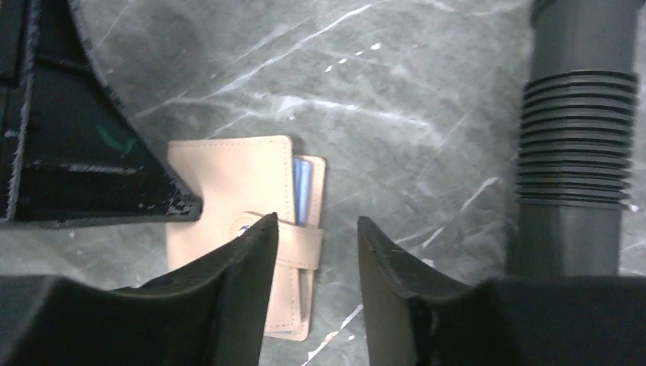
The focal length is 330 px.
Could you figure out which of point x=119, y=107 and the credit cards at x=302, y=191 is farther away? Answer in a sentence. Seen from the camera, of point x=119, y=107 and the credit cards at x=302, y=191 the further one is the credit cards at x=302, y=191.
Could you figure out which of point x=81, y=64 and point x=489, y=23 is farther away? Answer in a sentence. Seen from the camera, of point x=81, y=64 and point x=489, y=23 the further one is point x=489, y=23.
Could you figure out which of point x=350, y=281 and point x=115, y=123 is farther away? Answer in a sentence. Seen from the camera, of point x=350, y=281 and point x=115, y=123 the further one is point x=350, y=281.
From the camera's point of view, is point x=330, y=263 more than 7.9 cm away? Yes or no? yes
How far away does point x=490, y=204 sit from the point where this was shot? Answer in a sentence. Point x=490, y=204 has a depth from the camera of 18.8 cm.
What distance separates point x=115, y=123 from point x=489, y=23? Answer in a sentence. The straight-line distance between point x=115, y=123 and point x=489, y=23 is 20.2 cm.
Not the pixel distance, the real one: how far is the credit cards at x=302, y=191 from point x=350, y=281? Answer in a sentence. The credit cards at x=302, y=191 and point x=350, y=281 sit about 5.9 cm from each other.
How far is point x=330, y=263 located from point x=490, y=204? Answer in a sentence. Taking depth into account, point x=330, y=263 and point x=490, y=204 are 9.7 cm apart.
